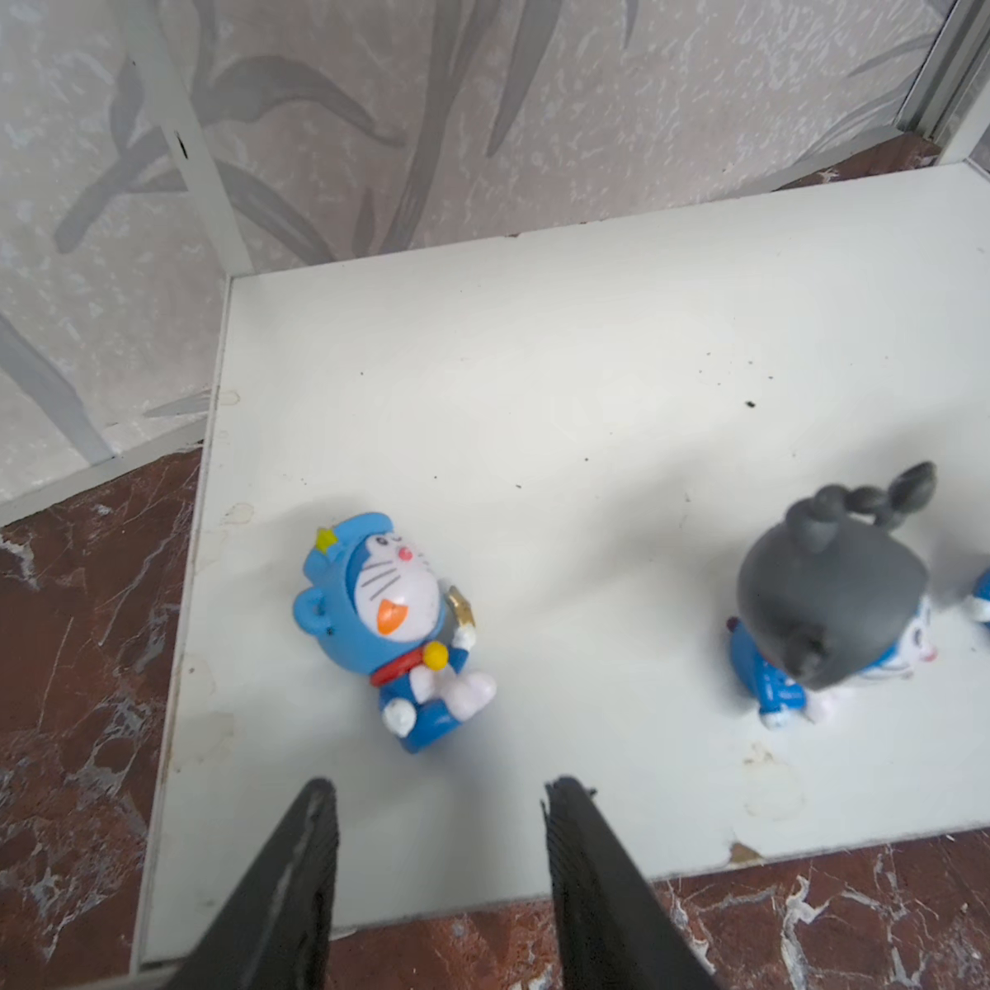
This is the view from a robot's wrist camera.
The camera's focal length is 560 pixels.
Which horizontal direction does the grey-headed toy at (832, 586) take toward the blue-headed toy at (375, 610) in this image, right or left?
Left.
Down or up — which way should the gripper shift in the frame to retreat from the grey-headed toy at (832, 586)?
Down.
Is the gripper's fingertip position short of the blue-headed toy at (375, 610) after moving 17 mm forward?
Yes.
